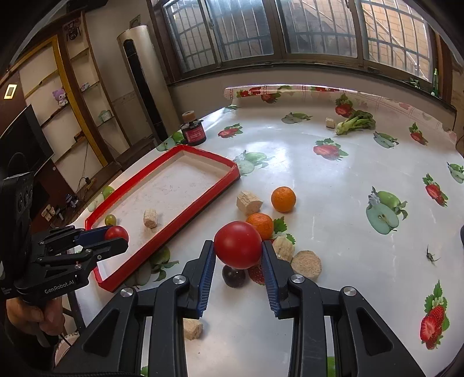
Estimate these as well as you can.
I'd like the distance from the camera to the tray. Answer: approx. 34.9cm
What does the small orange at <282, 198> measure across? Answer: approx. 3.4cm
The small orange at <282, 198> — depth? Answer: approx. 23.0cm
